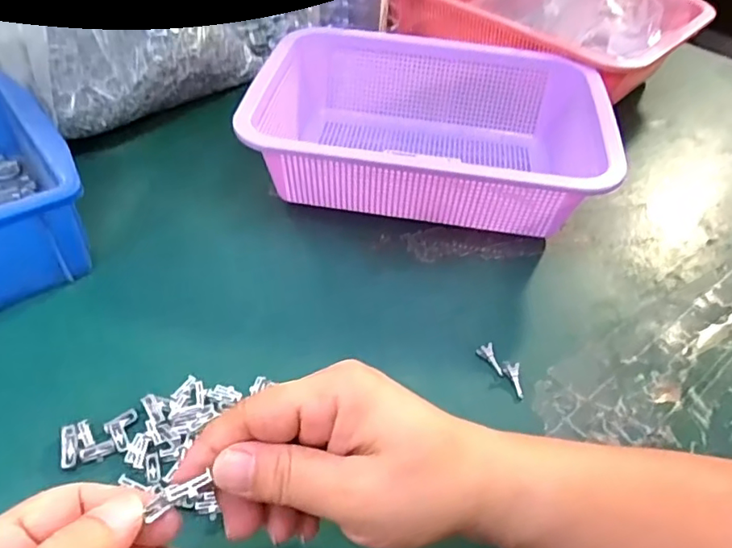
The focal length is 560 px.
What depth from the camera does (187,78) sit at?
487 mm

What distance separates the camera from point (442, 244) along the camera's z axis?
411mm

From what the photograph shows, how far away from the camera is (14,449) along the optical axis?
28.2cm

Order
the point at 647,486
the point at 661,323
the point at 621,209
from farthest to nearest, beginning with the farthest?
the point at 621,209 > the point at 661,323 > the point at 647,486

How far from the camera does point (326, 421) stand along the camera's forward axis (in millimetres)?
203

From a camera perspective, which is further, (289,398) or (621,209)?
(621,209)

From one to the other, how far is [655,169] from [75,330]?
1.578ft

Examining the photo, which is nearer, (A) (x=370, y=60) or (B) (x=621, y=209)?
(B) (x=621, y=209)

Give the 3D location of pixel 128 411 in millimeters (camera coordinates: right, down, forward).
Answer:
(-127, 74, 300)

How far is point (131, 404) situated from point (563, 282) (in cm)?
28.7

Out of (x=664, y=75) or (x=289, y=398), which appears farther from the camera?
(x=664, y=75)

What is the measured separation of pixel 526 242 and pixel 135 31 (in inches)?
13.92

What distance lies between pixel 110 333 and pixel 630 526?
0.29 metres

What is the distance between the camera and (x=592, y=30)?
51.9 cm

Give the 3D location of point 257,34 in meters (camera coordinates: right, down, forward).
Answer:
(-0.110, -0.244, 0.571)

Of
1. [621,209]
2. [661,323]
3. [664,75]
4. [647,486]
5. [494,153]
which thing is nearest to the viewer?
[647,486]

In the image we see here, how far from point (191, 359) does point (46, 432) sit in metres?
0.08

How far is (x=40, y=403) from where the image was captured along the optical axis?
0.984 feet

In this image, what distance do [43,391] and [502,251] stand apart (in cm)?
30.5

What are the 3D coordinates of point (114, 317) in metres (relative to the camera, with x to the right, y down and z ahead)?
(-0.157, 0.027, 0.349)

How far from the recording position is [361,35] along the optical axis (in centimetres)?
49.5

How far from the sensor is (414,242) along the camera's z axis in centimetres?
41.1

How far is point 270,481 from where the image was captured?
199 mm
